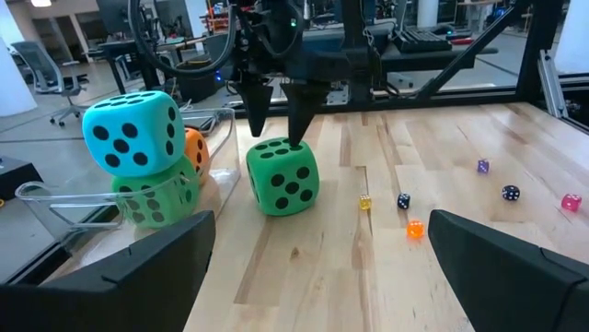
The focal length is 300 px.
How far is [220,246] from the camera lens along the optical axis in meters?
0.348

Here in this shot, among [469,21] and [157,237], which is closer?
[157,237]

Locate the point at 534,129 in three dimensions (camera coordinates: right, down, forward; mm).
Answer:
(426, -71, 530)

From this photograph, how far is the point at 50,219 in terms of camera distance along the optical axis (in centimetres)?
30.8

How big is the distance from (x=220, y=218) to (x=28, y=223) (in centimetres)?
255.8

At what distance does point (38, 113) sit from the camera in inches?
182.65

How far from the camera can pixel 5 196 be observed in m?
2.472

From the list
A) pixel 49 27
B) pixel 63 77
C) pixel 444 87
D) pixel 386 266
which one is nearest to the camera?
pixel 386 266

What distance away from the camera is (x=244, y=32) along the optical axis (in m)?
0.302

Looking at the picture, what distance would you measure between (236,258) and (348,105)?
0.507 metres

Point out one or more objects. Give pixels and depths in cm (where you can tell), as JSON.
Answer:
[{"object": "teal die", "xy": [133, 134], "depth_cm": 31.0}, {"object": "clear container", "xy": [55, 207]}]

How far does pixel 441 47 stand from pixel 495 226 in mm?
852

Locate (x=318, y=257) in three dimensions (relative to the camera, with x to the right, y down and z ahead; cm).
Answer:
(2.3, 9.4, 31.5)

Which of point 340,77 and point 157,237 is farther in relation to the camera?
point 340,77

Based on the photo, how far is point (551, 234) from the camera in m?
0.304

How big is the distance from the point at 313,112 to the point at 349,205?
5.19 inches

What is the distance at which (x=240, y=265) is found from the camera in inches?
12.53

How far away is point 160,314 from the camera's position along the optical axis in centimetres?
7.2
